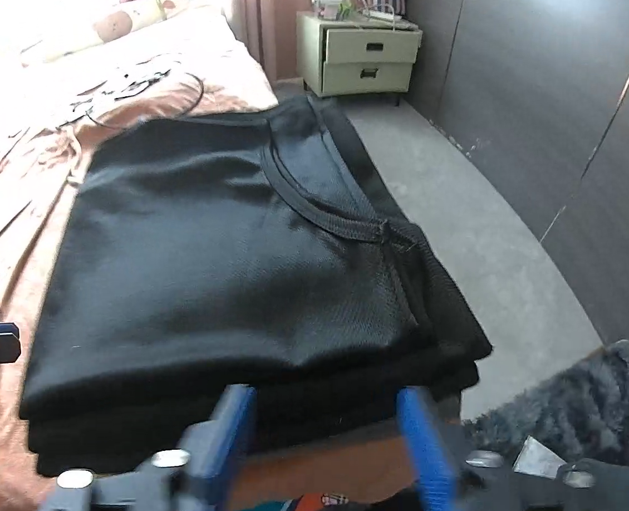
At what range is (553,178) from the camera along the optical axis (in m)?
0.96

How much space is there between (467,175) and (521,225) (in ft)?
0.99

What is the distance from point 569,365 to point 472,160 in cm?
93.3

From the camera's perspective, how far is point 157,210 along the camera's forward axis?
270 mm

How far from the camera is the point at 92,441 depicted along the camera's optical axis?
15.8 cm

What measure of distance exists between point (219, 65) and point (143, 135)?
0.50 meters

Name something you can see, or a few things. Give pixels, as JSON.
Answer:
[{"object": "pillows", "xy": [108, 24]}, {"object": "thin black cable", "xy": [202, 92]}]

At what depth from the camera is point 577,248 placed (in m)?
0.91

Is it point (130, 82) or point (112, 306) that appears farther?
point (130, 82)

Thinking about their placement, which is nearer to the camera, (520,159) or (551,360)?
(551,360)

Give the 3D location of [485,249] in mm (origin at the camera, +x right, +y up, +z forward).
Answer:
(542, 34, 1020)

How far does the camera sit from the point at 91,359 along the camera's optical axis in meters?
0.17

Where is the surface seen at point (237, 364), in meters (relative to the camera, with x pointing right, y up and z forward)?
(-0.042, -0.059, 0.181)

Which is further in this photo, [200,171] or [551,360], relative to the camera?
[551,360]

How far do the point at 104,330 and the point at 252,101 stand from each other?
50.2 cm

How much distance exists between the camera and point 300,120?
0.34m

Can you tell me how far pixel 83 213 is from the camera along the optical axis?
0.877 ft

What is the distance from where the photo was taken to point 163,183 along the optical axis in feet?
0.94
